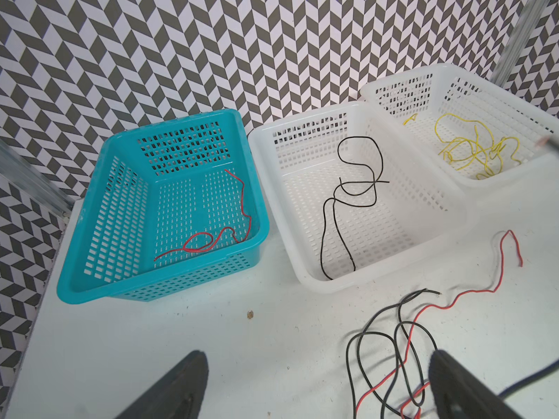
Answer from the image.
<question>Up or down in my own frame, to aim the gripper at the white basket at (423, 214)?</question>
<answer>down</answer>
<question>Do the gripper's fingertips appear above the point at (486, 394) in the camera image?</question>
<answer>yes</answer>
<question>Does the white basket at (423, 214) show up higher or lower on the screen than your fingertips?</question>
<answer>higher</answer>
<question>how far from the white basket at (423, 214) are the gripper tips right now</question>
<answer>37 cm</answer>
